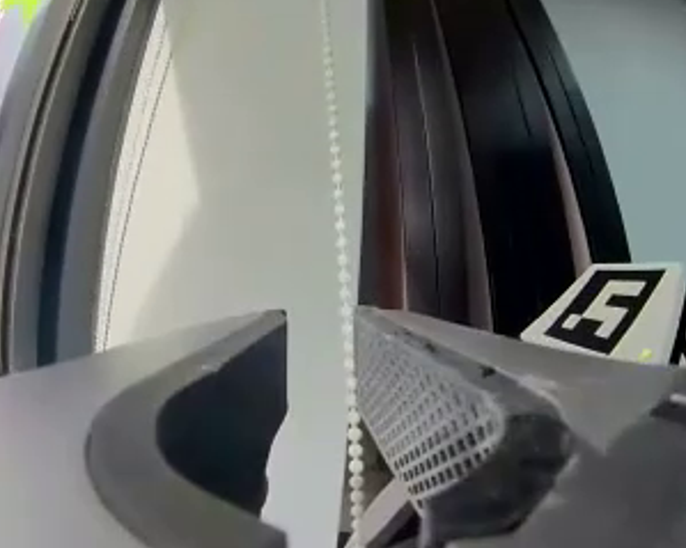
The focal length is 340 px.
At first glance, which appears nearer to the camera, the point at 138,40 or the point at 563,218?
the point at 138,40

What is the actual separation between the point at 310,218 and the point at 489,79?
37.2cm

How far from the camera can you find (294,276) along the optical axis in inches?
11.25

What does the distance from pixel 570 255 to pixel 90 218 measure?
1.884 ft

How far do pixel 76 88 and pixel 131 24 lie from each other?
0.090 m

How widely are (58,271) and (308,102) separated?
27.4 centimetres

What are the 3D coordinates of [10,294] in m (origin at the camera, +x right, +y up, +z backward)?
(-0.271, -0.040, -0.228)

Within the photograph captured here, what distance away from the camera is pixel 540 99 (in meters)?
0.437

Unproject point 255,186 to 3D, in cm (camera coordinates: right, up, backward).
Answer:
(-7.4, 7.1, -28.1)

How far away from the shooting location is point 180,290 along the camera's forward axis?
28.9cm

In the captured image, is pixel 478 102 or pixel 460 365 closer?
pixel 460 365

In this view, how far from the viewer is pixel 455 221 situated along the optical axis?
0.343 metres

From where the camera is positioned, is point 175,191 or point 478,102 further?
point 478,102

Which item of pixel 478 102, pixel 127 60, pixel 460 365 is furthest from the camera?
pixel 478 102

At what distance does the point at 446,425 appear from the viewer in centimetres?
7.9

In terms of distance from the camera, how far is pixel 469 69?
43.4cm

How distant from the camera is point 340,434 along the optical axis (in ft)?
0.970

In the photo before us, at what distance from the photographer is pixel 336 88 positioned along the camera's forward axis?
0.894 feet

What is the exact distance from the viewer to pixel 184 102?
0.906 ft

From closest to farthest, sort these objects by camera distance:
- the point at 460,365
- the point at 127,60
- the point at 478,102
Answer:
the point at 460,365
the point at 127,60
the point at 478,102

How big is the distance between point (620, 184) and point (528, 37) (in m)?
1.300

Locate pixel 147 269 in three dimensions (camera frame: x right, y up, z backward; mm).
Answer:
(-172, -4, -289)

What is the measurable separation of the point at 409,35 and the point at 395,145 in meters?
0.139
